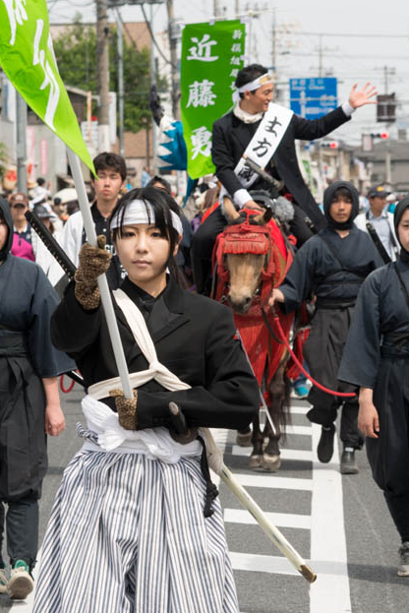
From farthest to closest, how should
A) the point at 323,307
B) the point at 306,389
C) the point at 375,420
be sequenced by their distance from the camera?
the point at 306,389 → the point at 323,307 → the point at 375,420

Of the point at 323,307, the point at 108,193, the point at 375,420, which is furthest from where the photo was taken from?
the point at 323,307

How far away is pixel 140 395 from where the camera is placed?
4767 mm

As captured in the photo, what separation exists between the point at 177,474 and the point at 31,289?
324cm

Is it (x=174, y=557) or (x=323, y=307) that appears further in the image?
(x=323, y=307)

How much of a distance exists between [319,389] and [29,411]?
399 centimetres

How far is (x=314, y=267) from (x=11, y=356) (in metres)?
4.24

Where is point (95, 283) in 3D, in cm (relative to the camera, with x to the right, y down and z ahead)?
(-30, -6, 471)

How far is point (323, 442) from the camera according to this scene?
38.8 ft

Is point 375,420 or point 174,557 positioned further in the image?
point 375,420

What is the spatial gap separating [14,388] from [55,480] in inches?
136

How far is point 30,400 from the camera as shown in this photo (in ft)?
26.1

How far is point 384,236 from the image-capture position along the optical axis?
16599 mm

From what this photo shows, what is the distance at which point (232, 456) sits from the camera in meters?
12.6

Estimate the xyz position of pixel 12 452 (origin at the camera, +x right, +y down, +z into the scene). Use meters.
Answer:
(-0.88, 0.67, 7.86)

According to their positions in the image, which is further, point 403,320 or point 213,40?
point 213,40

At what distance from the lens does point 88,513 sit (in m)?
4.79

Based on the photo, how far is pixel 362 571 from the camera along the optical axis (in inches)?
337

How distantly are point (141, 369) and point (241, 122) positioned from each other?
25.0 feet

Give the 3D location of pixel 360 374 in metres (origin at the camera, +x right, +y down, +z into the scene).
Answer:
(0.75, 0.33, 8.26)

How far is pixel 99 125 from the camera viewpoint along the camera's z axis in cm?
3596

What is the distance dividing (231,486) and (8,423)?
3119 mm

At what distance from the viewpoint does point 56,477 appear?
11403mm
